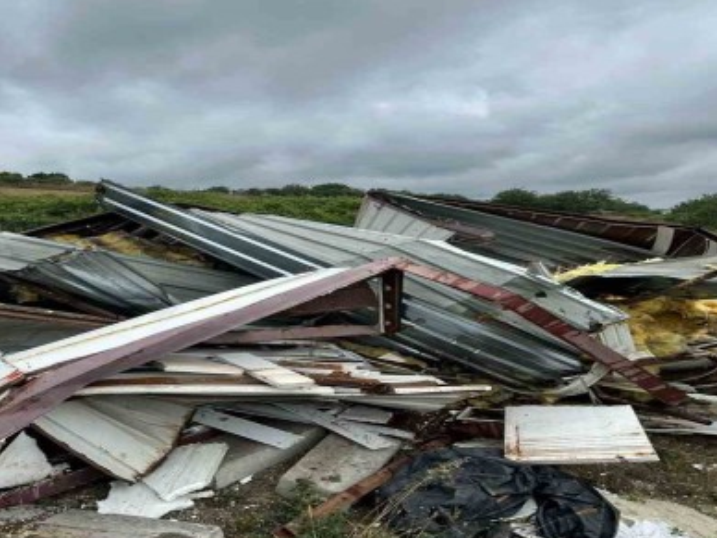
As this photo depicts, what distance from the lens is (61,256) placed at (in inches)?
197

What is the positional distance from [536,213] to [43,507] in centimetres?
682

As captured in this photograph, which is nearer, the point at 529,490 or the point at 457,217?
the point at 529,490

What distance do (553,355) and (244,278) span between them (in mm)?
2304

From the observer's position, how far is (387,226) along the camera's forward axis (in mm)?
9168

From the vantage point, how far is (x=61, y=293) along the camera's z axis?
487cm

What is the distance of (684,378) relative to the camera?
17.5ft

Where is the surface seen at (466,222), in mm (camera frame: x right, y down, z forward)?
(1241, -548, 8646)

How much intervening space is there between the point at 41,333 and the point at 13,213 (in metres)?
18.4

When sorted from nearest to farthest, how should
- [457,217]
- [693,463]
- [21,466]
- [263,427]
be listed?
[21,466], [263,427], [693,463], [457,217]

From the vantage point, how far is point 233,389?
378 cm

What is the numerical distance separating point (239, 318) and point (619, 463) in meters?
2.24

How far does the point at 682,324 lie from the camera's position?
225 inches

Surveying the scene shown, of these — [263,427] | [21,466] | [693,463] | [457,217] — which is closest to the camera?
[21,466]

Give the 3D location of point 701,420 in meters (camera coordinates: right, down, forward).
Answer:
(2.26, 1.00, 5.15)

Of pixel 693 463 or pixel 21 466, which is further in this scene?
pixel 693 463

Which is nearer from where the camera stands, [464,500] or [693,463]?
[464,500]

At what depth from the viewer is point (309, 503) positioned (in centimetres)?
345

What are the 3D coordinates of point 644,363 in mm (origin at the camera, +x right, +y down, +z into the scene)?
(1891, 624, 5114)

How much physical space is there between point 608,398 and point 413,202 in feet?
15.4

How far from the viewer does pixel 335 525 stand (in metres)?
3.26

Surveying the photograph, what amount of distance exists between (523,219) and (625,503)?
16.7ft

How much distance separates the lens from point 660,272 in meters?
5.56
